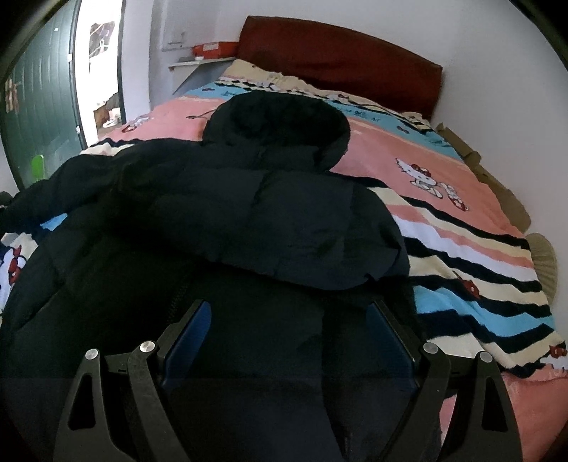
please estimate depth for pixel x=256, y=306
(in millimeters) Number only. 184
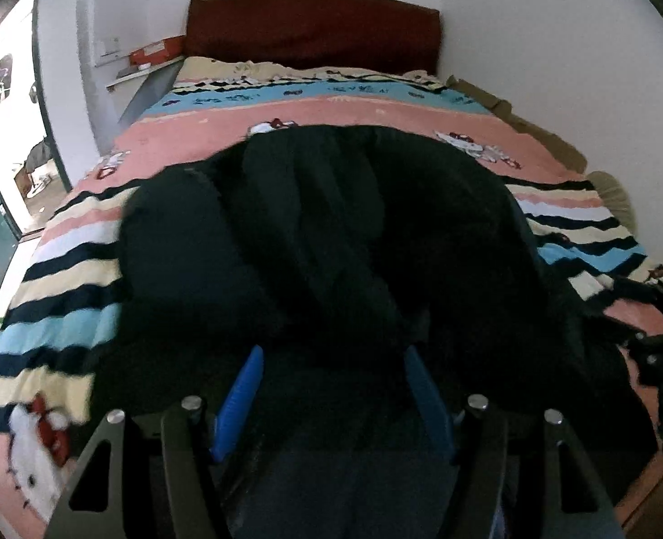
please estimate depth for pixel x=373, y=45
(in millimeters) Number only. 1180
